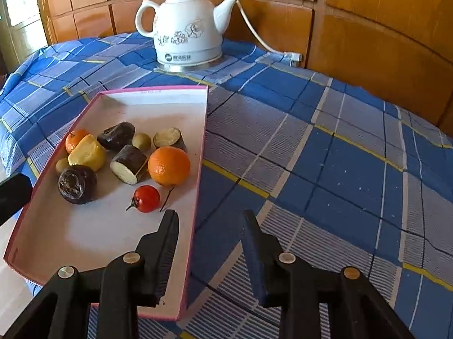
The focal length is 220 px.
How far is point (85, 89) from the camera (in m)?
0.376
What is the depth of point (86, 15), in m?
0.787
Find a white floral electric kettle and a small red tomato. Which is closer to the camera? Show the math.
White floral electric kettle: at (187, 30), depth ≈ 37.5 cm
Small red tomato: at (146, 199), depth ≈ 19.5 cm
Compare the depths: 19.5 < 37.5
Closer: small red tomato
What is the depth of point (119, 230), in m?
0.194
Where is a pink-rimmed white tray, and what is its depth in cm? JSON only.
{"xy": [98, 240], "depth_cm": 18.5}
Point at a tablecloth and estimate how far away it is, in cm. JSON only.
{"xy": [340, 165], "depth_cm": 25.4}
